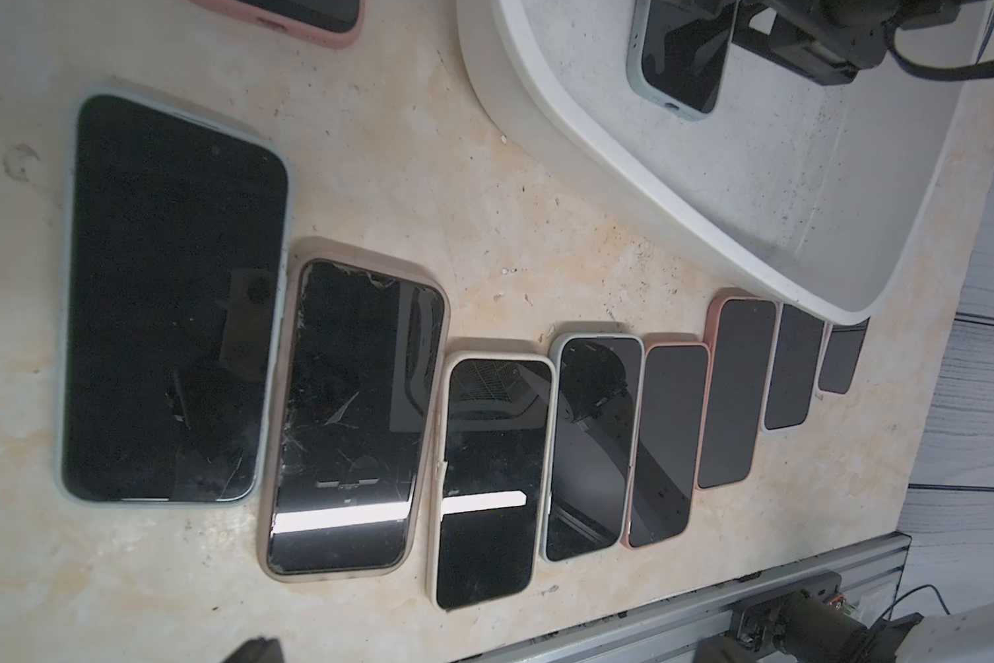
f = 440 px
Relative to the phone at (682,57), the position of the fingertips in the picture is lower.
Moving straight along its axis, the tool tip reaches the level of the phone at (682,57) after 257 millimetres.
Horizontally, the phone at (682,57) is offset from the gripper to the right.
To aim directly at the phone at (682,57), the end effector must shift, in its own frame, up.
